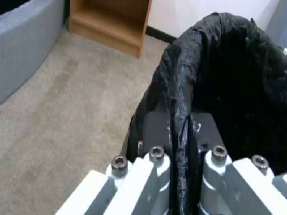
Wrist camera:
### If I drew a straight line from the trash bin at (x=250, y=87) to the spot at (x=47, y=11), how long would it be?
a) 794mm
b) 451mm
a) 794mm

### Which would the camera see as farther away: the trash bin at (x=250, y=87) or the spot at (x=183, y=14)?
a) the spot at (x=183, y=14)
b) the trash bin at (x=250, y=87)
a) the spot at (x=183, y=14)

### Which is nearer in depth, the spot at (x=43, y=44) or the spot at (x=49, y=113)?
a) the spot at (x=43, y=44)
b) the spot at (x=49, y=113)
b) the spot at (x=49, y=113)

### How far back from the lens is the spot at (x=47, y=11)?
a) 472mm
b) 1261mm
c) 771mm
c) 771mm

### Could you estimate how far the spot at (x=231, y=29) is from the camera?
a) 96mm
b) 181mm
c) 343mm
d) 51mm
b) 181mm

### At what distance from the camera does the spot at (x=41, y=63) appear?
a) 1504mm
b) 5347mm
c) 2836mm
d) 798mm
d) 798mm

